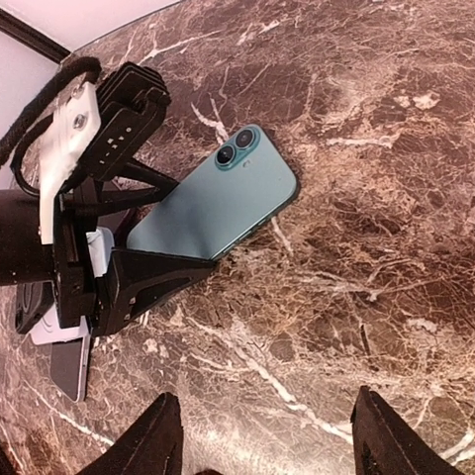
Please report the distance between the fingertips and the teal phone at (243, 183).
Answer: Around 0.16 metres, I'd say.
